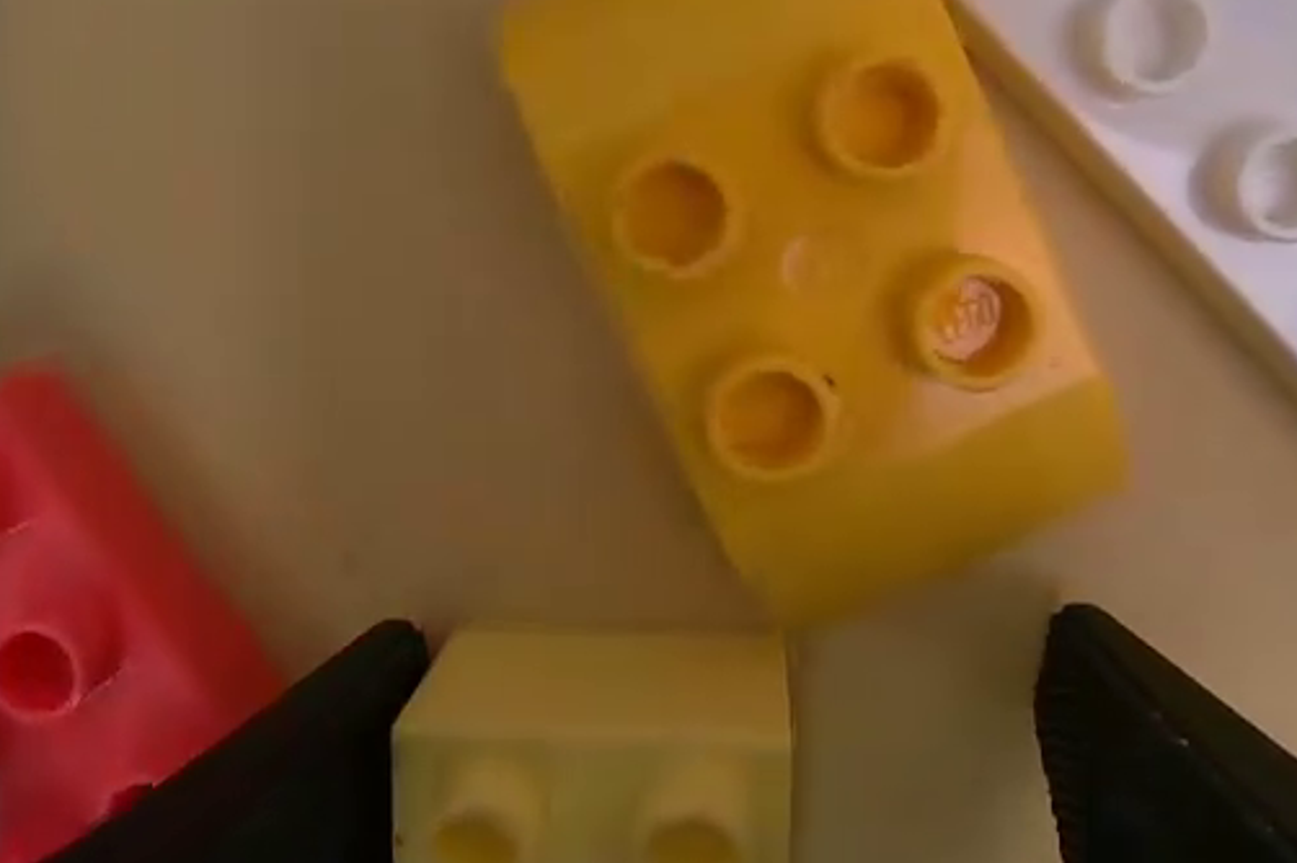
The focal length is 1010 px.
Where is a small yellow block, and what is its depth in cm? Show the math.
Position in the image: (595, 745)
Edge pixels: (394, 772), (791, 772)
Apparent size = 791 - 394 = 397 px
Real size ≈ 3.2 cm
Distance from the camera = focal length · real size / apparent size = 1010 · 3.2 / 397 = 8.1 cm
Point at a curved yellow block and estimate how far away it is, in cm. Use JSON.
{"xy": [802, 228], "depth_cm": 7.7}
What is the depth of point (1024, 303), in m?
0.075
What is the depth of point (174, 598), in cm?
9.4
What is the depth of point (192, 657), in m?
0.092
